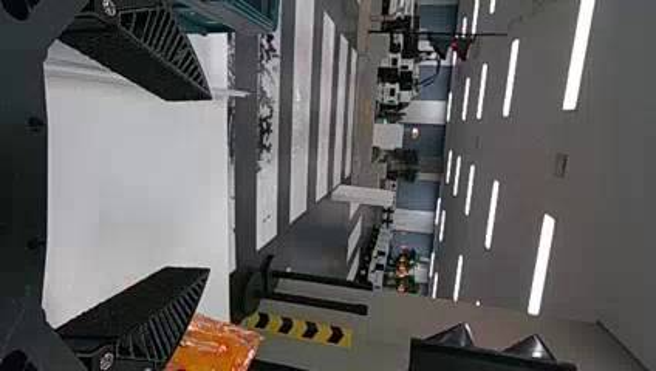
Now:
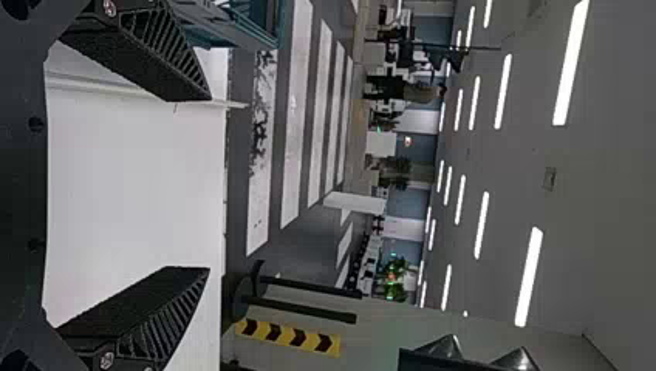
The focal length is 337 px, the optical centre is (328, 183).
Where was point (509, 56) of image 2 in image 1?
[516, 42]
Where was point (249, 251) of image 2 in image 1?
[259, 245]
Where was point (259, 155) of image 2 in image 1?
[265, 150]
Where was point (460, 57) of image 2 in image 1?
[466, 45]
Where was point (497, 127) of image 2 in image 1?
[505, 115]
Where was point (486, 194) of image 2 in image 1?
[496, 182]
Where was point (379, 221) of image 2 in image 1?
[389, 214]
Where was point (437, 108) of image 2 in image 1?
[443, 99]
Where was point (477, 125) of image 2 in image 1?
[485, 114]
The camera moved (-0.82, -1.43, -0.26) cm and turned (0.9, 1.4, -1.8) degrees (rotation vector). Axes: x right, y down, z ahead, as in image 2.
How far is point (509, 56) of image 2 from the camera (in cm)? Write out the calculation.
Match in image 1: (516, 42)
Lens distortion: small
With the camera's turn undone = (516, 42) rotated by (-0.9, -1.4, 1.8) degrees = (508, 56)
Parallax in x = 508 - 509 = -1 px, too small to triangulate
Depth ≈ 570.4 cm
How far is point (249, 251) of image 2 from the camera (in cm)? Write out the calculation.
Match in image 1: (259, 245)
Lens distortion: small
With the camera's turn undone = (259, 245) rotated by (-0.9, -1.4, 1.8) degrees = (248, 248)
Parallax in y = 248 - 251 = -3 px, too small to triangulate
Depth ≈ 263.4 cm
